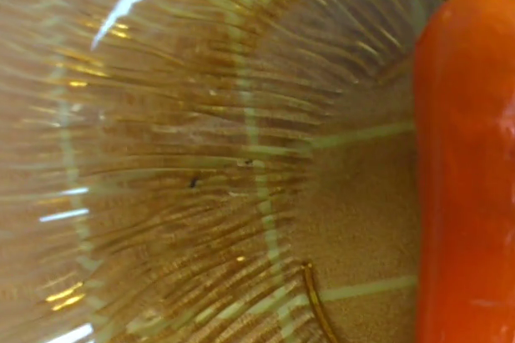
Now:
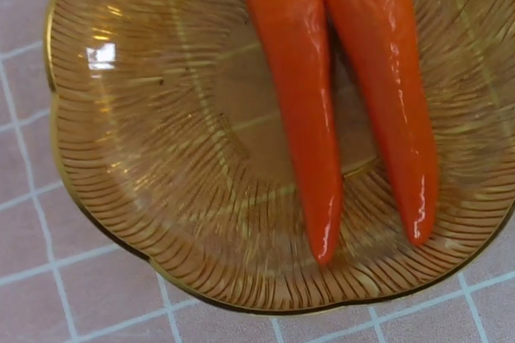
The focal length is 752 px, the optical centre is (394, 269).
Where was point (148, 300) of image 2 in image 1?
out of view
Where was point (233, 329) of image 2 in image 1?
out of view
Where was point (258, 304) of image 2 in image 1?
out of view
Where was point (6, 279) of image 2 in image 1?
out of view
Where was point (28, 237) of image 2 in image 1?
out of view
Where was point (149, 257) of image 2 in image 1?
out of view
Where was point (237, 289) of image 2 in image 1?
out of view
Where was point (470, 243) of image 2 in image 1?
out of view
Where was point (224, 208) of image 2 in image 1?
out of view
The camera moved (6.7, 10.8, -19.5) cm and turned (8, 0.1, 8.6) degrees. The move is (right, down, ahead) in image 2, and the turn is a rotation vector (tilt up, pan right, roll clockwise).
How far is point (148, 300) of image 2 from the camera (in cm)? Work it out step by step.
Match in image 1: out of view, so can't triangulate
Depth ≈ 37.5 cm
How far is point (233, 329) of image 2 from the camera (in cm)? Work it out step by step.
Match in image 1: out of view, so can't triangulate
Depth ≈ 37.2 cm
